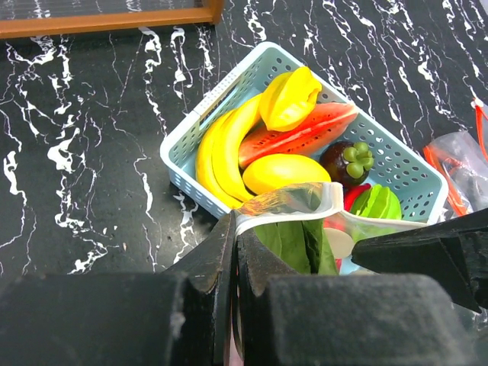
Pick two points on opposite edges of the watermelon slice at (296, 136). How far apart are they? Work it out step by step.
Physical size ≈ 14.9 cm
Opposite edges: (238, 159), (358, 112)
Size in pixels = √((358 − 238)² + (159 − 112)²) = 129 px
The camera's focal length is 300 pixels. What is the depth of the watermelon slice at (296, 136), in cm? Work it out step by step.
Depth = focal length × physical size / size in pixels = 300 × 14.9 / 129 = 34.7 cm
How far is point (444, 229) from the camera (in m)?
0.15
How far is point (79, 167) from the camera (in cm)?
35.4
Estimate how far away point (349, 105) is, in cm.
34.8
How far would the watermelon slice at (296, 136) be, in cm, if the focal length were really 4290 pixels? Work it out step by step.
Depth = focal length × physical size / size in pixels = 4290 × 14.9 / 129 = 495.5 cm
